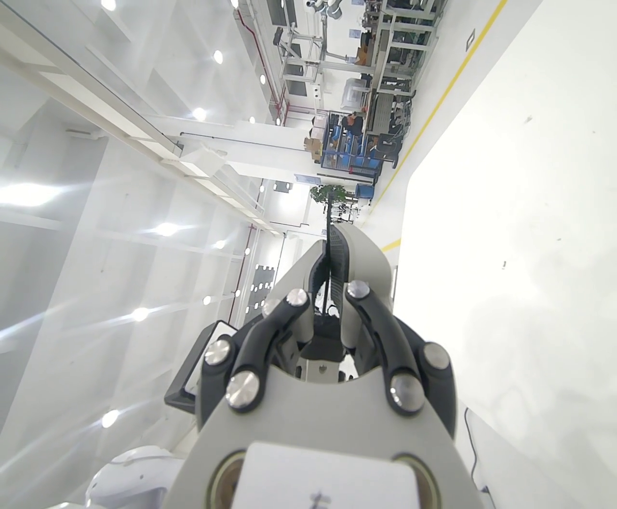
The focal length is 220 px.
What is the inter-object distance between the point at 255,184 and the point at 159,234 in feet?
12.538

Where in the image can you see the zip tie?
[328,225]

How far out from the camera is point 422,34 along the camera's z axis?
3095 millimetres

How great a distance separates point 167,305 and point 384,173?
7.069 m

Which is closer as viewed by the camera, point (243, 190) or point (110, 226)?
point (110, 226)

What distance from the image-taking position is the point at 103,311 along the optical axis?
505.1 centimetres

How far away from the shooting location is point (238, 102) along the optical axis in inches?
285.23

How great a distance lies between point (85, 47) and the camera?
4.263 meters

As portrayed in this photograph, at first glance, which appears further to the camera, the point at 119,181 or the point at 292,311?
the point at 119,181

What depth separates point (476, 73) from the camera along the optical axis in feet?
5.766

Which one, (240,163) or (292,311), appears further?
(240,163)

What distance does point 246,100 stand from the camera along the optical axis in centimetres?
745.5

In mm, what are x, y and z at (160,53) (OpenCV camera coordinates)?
(-4232, -4696, 5474)

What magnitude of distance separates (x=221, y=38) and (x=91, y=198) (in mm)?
5854

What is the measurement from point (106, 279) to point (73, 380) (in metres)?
2.092

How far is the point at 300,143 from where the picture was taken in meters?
5.909

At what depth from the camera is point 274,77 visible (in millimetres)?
7851

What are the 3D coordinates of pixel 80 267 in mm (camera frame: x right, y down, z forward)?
(-5388, 648, 4704)
